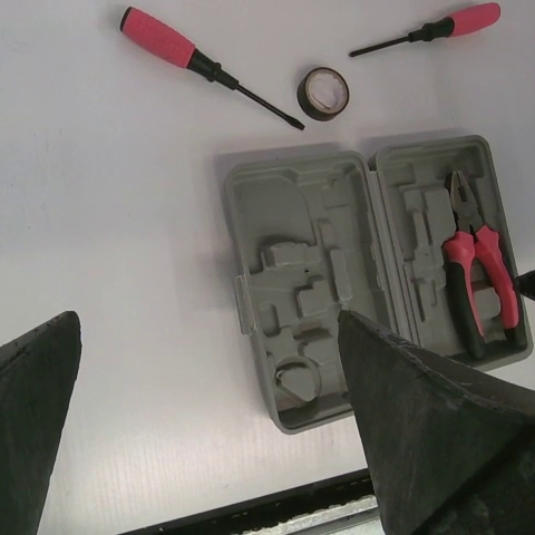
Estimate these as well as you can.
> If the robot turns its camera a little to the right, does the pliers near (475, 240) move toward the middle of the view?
yes
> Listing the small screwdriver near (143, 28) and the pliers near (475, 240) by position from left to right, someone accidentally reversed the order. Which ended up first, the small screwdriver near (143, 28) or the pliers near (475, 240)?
the pliers
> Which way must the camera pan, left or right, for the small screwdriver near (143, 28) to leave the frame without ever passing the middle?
right
